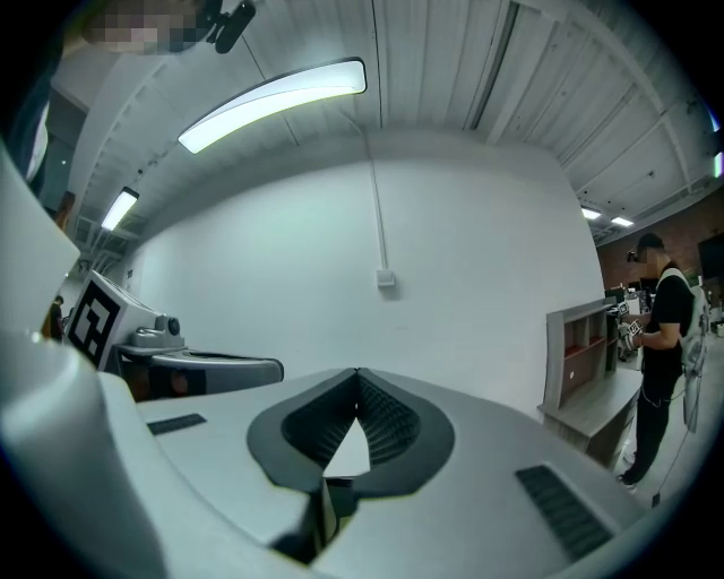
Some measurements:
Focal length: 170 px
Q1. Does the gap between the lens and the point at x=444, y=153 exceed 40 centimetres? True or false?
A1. true

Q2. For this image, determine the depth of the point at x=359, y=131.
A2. 105.4 centimetres

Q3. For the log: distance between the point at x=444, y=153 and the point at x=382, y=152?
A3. 43.6 centimetres

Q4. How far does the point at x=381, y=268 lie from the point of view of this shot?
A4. 88.3 centimetres

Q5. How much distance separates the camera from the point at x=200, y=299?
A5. 102.3 centimetres

